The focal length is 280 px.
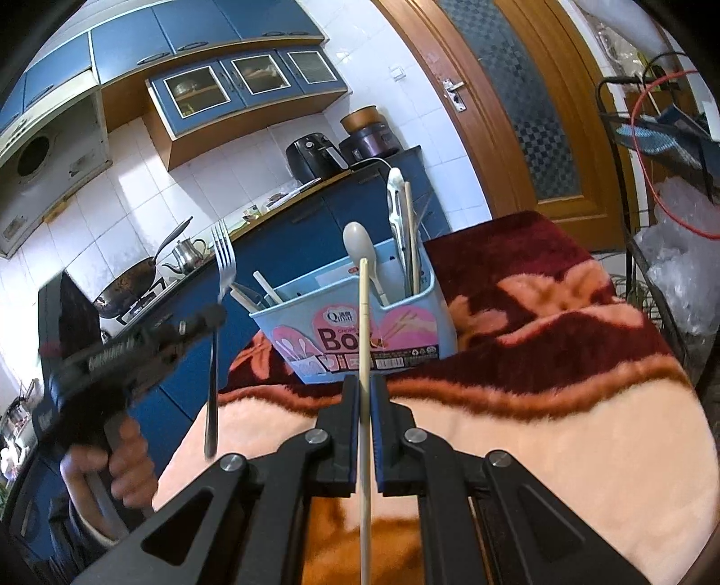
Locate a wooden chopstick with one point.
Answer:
(363, 314)

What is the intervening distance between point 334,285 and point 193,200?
126.5 centimetres

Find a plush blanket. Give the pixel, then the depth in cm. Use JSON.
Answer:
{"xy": [562, 396], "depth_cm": 14.6}

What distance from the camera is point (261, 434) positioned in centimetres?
26.9

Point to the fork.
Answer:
[224, 256]

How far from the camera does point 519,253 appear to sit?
1.035ft

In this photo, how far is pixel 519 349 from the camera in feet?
0.65

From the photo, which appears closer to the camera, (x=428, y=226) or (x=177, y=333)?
(x=177, y=333)

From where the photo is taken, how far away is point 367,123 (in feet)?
4.02

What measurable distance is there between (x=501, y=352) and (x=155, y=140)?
5.002 ft

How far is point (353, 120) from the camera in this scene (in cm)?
122.4

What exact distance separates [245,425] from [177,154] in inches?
48.07

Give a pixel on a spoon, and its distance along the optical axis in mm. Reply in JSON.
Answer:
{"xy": [357, 240], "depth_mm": 262}

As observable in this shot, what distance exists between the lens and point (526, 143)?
930 mm

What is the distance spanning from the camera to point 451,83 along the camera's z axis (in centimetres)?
89.8

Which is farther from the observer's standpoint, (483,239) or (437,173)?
(437,173)

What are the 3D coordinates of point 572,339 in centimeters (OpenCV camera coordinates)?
(16.9, 2.1, 17.3)

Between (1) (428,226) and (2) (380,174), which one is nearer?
(2) (380,174)

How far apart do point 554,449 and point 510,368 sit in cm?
8.0

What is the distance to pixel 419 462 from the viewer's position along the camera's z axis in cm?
7.1

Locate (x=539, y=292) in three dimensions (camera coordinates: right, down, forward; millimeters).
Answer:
(185, -21, 243)
